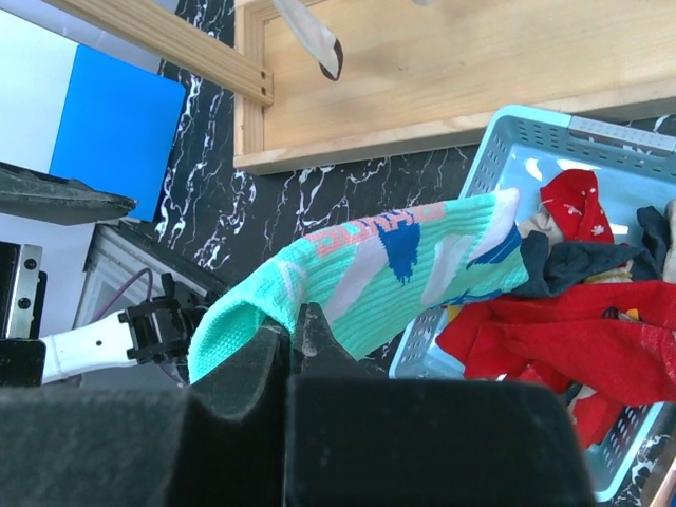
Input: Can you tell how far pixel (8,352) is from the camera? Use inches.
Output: 8 inches
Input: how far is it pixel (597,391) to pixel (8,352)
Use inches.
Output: 16 inches
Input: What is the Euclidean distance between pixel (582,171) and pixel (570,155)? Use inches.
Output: 1 inch
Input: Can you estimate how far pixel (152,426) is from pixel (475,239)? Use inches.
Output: 9 inches
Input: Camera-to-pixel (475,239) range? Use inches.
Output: 9 inches
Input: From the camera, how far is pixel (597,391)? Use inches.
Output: 15 inches
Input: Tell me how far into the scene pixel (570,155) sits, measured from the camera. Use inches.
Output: 18 inches
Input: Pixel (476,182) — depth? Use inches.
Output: 18 inches
